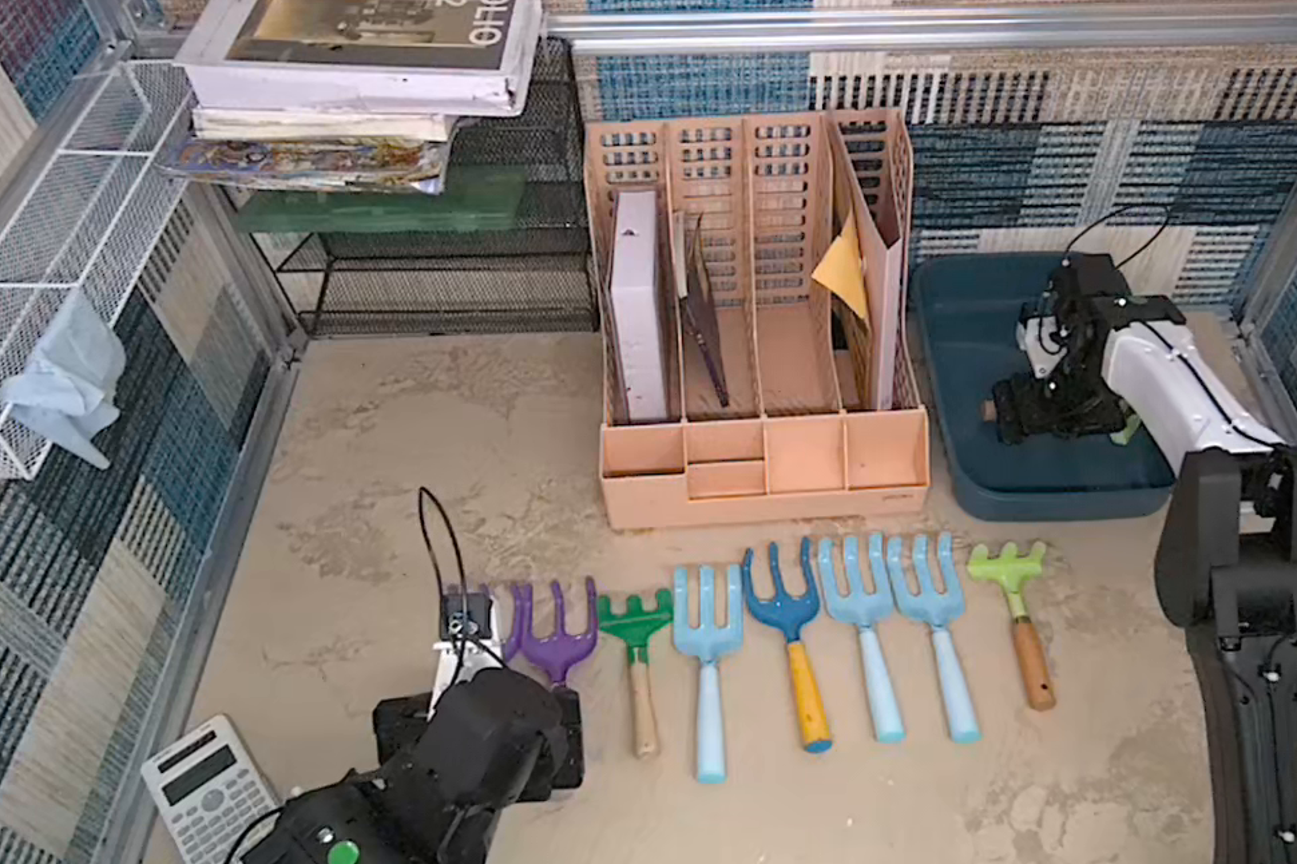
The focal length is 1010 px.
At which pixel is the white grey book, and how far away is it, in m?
(638, 274), 0.984 m
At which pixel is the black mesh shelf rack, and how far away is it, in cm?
(506, 230), 96.8 cm
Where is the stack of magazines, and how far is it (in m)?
(312, 150), 0.839 m
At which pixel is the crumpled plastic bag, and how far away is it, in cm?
(64, 392), 67.2 cm
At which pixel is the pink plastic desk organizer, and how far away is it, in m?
(734, 290), 1.223 m
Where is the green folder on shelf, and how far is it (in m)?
(467, 201), 1.032 m
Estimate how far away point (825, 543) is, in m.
1.01
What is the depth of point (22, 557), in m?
0.81
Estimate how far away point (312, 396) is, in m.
1.18
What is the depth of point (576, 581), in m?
1.01
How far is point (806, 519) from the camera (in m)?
1.06
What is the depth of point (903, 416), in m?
1.04
